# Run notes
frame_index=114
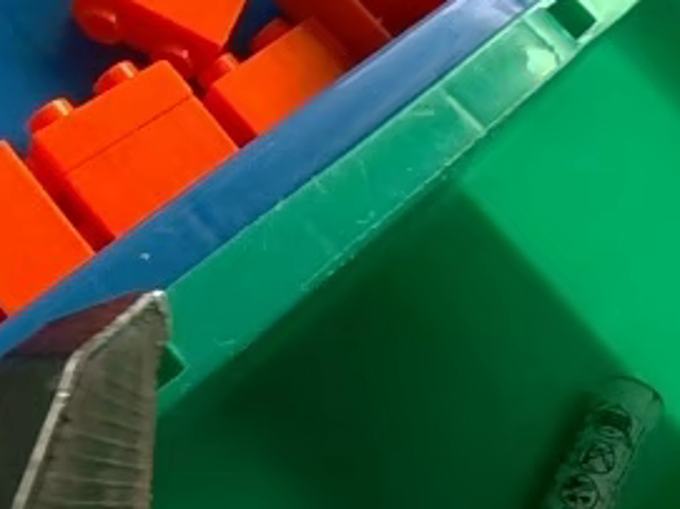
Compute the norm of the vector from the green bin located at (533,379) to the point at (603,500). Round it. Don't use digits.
Three centimetres.
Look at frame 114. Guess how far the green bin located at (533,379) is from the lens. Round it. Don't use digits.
Twenty centimetres.
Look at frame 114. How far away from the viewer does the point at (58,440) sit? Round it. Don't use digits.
Seven centimetres.
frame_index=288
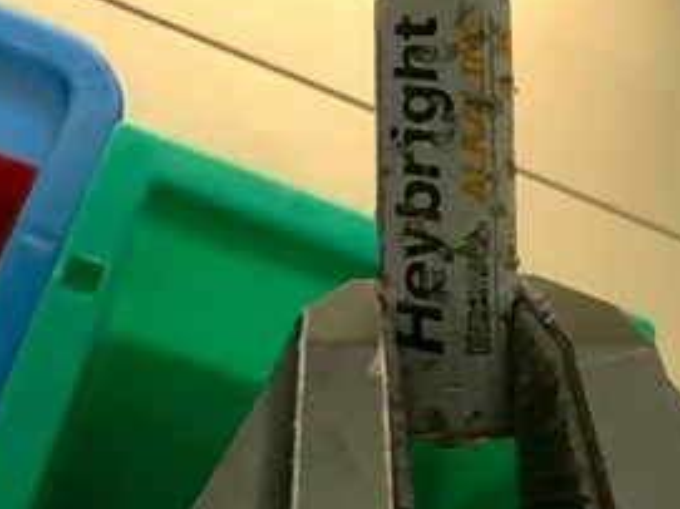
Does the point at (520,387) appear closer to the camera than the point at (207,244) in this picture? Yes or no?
Yes.
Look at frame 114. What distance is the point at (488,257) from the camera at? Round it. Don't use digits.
Twenty-one centimetres.
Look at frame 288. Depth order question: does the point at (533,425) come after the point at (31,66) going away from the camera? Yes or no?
No.
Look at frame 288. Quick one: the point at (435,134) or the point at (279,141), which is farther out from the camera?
The point at (279,141).
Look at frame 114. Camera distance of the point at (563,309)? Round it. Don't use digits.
Twenty-one centimetres.
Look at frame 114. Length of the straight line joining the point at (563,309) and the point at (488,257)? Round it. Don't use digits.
Two centimetres.
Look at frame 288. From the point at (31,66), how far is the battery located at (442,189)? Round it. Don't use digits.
Twelve centimetres.
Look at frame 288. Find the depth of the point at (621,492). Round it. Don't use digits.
Six centimetres.
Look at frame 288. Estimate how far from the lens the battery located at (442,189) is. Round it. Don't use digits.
Nine centimetres.
